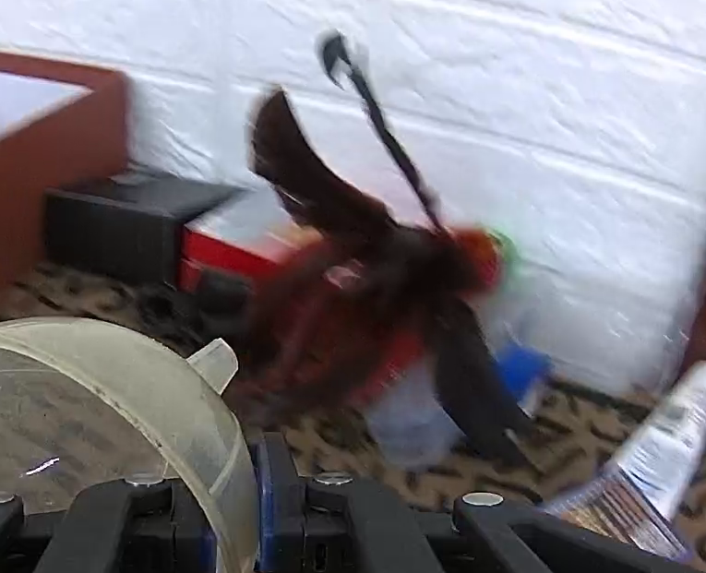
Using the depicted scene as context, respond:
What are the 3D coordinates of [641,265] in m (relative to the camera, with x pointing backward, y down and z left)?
(-0.394, -0.012, -0.176)

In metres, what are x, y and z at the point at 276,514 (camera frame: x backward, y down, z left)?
(-0.096, 0.033, 0.010)

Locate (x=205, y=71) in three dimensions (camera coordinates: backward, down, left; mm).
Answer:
(-434, -142, 94)

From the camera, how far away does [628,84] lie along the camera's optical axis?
13.70 inches

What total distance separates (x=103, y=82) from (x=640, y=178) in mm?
346

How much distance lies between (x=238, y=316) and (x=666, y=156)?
0.833ft

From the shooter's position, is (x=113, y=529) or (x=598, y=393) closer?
(x=113, y=529)

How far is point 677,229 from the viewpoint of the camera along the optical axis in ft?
1.231

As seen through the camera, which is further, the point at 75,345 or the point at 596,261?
the point at 596,261

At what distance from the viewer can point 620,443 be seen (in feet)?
1.162

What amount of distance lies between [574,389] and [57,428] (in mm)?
320

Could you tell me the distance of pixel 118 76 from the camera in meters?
0.446

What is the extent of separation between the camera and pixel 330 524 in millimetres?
94

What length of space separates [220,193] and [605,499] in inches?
11.99

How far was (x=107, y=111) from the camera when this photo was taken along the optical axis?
17.37 inches

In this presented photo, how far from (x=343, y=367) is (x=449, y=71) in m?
0.181

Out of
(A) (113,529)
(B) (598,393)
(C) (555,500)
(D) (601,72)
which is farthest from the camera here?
(B) (598,393)

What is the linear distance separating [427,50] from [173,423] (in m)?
0.320

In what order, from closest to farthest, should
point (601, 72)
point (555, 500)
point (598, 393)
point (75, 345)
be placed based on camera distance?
point (75, 345) < point (555, 500) < point (601, 72) < point (598, 393)

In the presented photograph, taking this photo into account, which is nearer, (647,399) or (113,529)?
(113,529)

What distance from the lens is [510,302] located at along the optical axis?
1.300ft

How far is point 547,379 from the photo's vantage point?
396 mm

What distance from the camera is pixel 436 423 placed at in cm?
31.4
